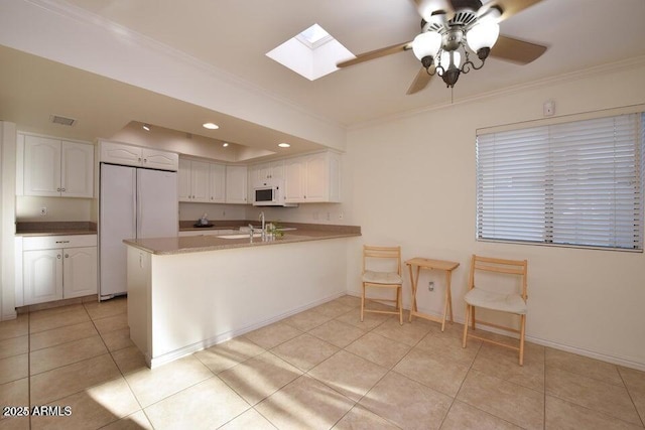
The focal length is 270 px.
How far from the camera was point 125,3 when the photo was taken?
5.38ft

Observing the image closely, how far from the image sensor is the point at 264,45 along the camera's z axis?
2.04 meters

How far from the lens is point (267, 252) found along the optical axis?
9.57 feet

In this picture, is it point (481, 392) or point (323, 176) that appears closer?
point (481, 392)

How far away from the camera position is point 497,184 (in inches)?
111

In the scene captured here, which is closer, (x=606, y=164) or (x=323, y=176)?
(x=606, y=164)

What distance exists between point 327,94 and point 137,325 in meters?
2.82

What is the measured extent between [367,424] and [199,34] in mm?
2768

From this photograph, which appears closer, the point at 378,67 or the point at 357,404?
the point at 357,404

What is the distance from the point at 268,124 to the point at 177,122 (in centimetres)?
91

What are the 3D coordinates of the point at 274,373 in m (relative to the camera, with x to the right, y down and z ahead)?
(-0.36, 1.20, 2.04)

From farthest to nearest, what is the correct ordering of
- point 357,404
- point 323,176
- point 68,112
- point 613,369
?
point 323,176
point 68,112
point 613,369
point 357,404

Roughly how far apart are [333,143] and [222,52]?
189 centimetres

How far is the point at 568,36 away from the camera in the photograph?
6.35ft

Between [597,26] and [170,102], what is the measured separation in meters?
3.17

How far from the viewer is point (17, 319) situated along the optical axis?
2.96 meters

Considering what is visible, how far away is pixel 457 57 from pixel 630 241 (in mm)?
2220

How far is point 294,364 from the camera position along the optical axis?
2166 mm

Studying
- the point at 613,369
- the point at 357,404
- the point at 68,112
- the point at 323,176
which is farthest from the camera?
the point at 323,176

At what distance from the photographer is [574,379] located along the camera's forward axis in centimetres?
203

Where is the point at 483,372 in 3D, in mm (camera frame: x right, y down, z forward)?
(1245, 1217, 2094)

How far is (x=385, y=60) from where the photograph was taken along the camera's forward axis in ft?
7.27

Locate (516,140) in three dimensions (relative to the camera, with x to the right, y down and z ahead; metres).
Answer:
(1.95, -0.75, 2.72)
